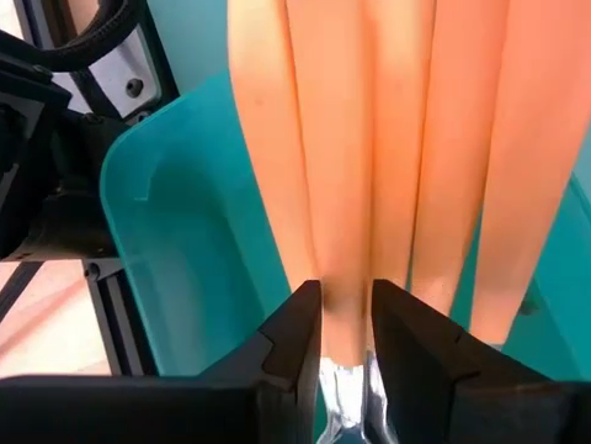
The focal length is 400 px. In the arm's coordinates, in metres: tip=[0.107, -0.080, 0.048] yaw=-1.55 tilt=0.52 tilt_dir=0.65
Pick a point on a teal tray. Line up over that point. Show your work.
Teal tray: at (175, 233)
Going straight down, the gripper lands at: (344, 295)
Gap right in the picture ≈ -0.084 m
Gap up in the picture ≈ 0.020 m
Picture right, in the arm's axes = (cos(yaw), sin(yaw)) = (cos(-1.55), sin(-1.55)) = (0.021, -1.000)
Picture up, in the arm's axes = (-sin(yaw), cos(yaw)) = (1.000, 0.021)
Move = gap right × picture right + gap up × picture up = -0.084 × (0.021, -1.000) + 0.020 × (1.000, 0.021) = (0.018, 0.084) m
New position = tip + move = (0.107, -0.080) + (0.018, 0.084) = (0.125, 0.004) m
Length of the move = √(0.018² + 0.084²) = 0.086 m
Lined up already (within 0.02 m)? 0.086 ≥ 0.02, so no
